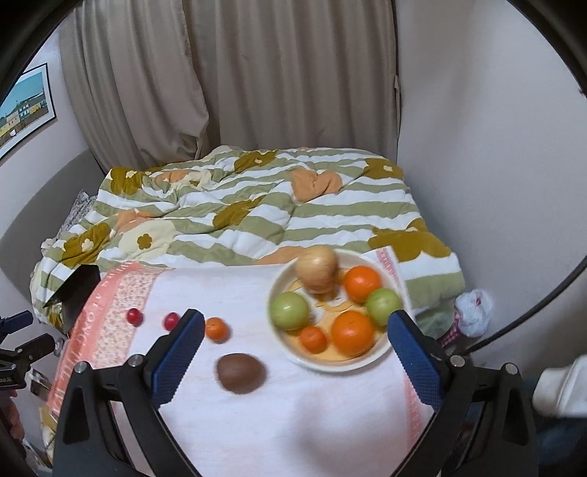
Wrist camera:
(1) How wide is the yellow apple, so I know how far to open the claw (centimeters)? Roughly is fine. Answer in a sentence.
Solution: It measures about 6 cm.
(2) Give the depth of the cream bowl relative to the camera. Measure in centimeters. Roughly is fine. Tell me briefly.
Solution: Maybe 26 cm.
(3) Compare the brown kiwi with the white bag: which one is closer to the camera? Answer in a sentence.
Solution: The brown kiwi is nearer the lens.
